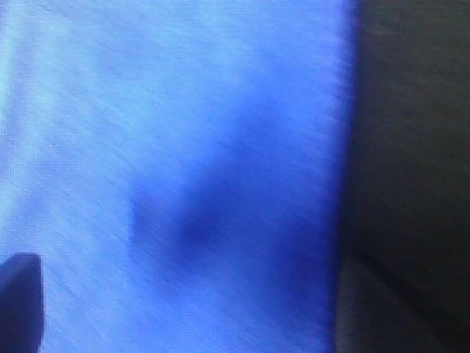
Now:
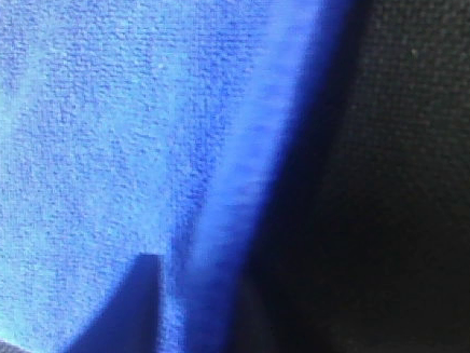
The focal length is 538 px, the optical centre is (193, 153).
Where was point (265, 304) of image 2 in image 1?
on the gripper
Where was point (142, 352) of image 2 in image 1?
on the gripper
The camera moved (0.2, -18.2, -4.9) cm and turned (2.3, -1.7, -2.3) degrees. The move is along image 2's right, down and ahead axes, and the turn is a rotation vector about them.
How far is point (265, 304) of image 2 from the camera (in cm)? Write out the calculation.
In image 1: it moves with the camera, so can't triangulate
Depth ≈ 9.2 cm
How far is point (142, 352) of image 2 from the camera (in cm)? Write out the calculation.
In image 1: it moves with the camera, so can't triangulate
Depth ≈ 7.8 cm
